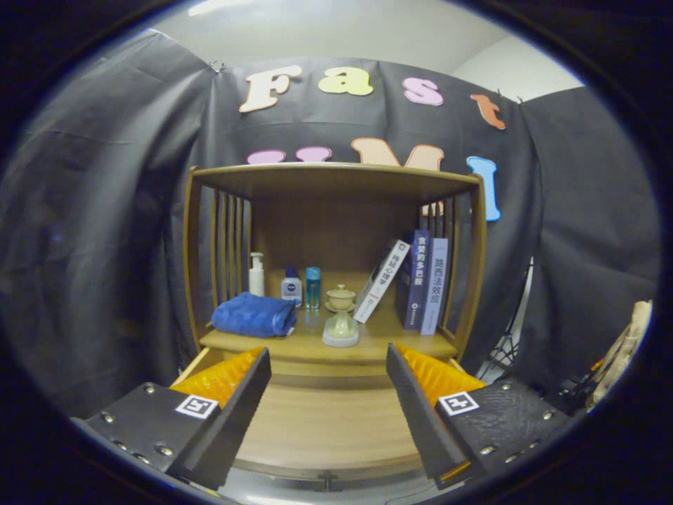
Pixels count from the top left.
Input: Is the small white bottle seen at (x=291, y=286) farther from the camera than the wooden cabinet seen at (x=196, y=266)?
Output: yes
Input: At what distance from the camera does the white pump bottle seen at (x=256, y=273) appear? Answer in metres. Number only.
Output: 0.627
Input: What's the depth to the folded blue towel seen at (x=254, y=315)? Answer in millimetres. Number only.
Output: 441
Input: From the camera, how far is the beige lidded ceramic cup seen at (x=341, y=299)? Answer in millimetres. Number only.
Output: 609
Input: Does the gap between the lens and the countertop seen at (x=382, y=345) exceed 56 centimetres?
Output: no
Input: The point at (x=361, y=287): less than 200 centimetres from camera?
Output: yes
